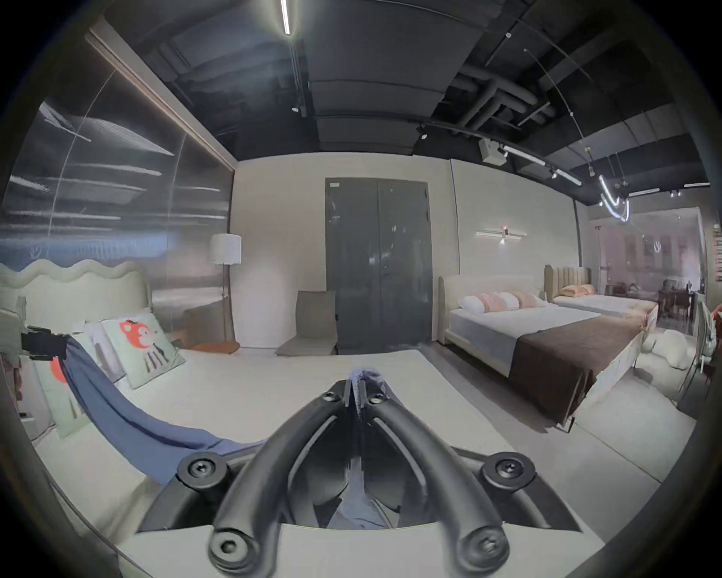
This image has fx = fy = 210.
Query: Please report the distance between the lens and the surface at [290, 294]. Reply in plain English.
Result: Maybe 2.7 m.
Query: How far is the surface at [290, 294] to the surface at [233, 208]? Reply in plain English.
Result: Looks like 1.5 m.
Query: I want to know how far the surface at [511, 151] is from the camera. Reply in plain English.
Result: Around 2.0 m.
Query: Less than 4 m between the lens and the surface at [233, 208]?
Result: Yes.
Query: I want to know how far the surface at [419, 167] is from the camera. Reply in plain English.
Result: Looks like 2.8 m.
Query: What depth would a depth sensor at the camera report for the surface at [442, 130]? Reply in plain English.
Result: Depth: 2.8 m.
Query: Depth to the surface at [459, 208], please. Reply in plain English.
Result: 2.8 m from the camera.
